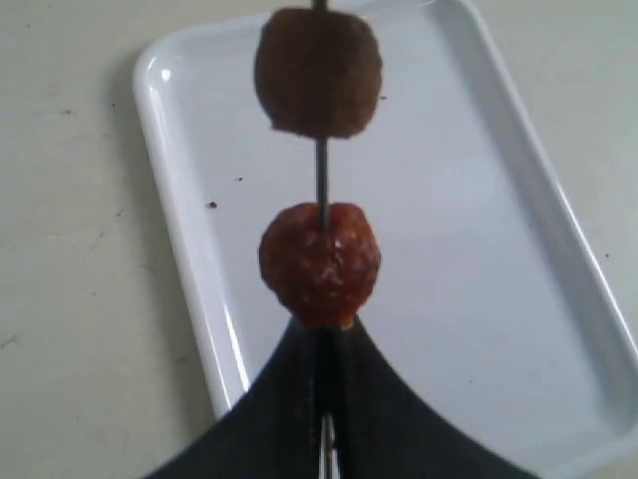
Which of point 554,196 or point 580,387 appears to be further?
point 554,196

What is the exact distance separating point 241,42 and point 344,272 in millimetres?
207

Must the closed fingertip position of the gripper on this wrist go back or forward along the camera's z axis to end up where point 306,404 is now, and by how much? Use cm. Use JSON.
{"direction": "back", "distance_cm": 4.2}

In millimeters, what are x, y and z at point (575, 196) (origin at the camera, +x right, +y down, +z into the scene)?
(141, -12, 269)

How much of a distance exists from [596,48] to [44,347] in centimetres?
33.9

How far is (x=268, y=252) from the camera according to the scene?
9.6 centimetres

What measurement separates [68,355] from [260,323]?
83mm

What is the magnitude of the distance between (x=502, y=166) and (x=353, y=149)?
8.2 cm

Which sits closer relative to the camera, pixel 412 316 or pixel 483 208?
pixel 412 316

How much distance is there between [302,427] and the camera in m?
0.070

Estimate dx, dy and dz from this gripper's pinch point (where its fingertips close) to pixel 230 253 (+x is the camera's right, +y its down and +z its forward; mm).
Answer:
(-43, -14, 115)

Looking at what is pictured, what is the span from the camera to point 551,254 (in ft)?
0.837

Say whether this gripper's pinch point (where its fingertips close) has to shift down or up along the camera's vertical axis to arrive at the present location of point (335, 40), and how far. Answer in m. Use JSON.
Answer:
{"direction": "up", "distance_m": 0.061}

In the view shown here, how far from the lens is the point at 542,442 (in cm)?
22.8

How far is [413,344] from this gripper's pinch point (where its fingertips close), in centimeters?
12.5

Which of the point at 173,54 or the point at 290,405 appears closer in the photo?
the point at 290,405

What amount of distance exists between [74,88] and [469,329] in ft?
0.754

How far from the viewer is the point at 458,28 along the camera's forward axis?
28.6 centimetres

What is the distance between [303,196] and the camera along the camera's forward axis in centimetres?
24.7

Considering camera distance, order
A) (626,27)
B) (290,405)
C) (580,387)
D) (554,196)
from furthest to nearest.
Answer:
(626,27) → (554,196) → (580,387) → (290,405)

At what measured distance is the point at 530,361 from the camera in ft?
0.780

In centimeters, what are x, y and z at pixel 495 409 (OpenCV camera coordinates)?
(8.3, 8.9, 22.9)

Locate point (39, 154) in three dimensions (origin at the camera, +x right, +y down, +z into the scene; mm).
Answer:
(-134, -30, 239)

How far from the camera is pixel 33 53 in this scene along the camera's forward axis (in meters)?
0.254

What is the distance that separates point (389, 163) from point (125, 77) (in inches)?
5.67

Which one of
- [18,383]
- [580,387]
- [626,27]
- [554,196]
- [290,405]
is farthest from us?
[626,27]

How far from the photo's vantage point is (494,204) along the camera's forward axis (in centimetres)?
25.9
